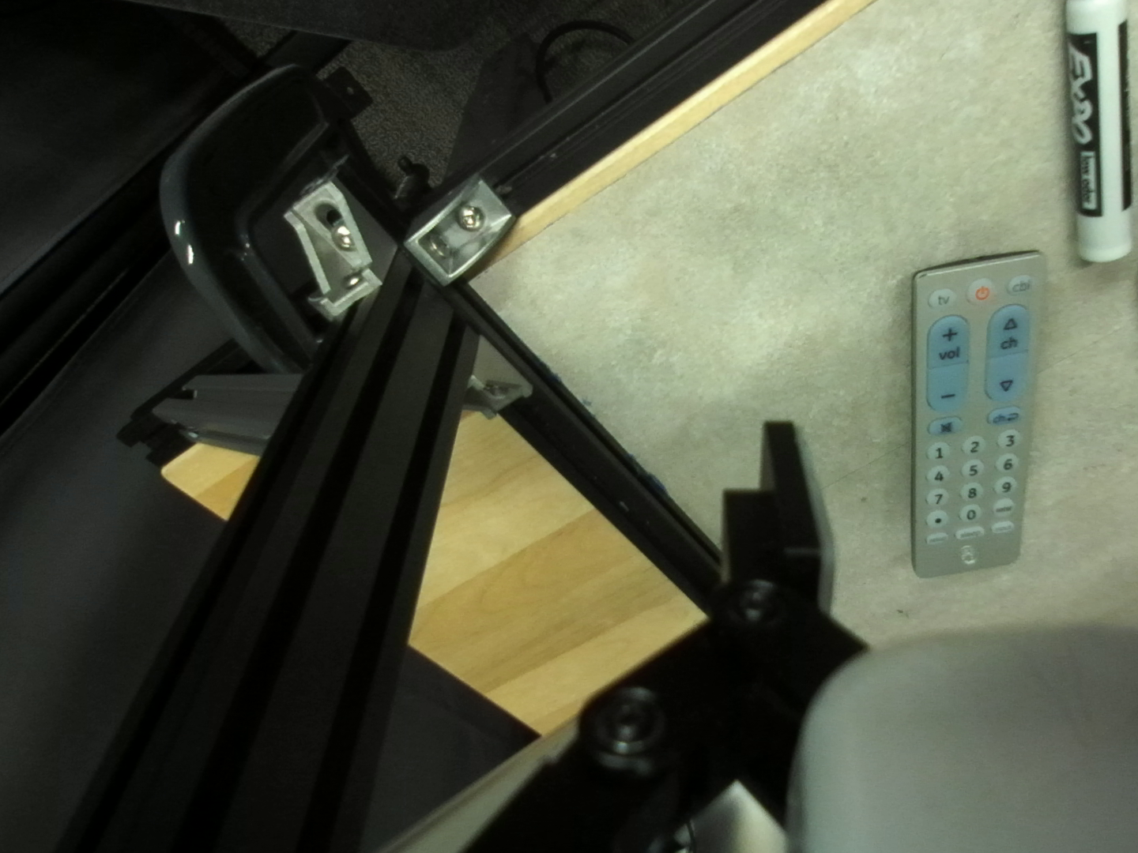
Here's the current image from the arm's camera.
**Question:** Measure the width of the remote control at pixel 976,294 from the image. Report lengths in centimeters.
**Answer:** 4.7

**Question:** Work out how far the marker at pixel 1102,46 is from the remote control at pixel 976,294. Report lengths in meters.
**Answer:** 0.087

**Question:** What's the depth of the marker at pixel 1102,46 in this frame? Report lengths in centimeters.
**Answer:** 26.2

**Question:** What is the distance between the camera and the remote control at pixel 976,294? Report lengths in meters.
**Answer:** 0.308

